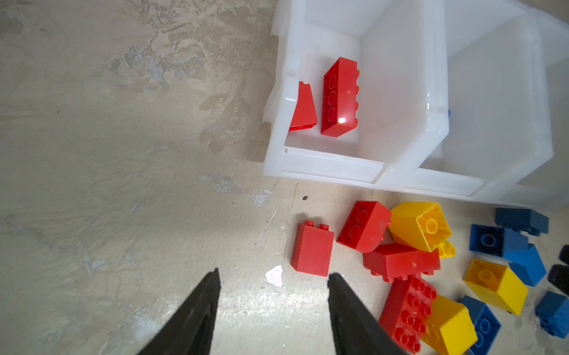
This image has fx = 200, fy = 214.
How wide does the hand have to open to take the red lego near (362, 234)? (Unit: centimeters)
3.7

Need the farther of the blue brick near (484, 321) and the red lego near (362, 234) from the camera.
blue brick

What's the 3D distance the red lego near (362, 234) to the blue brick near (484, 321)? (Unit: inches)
7.1

